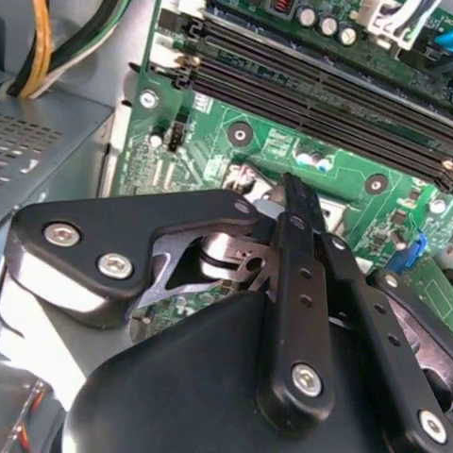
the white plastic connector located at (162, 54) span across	12 mm
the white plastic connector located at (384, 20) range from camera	132 mm
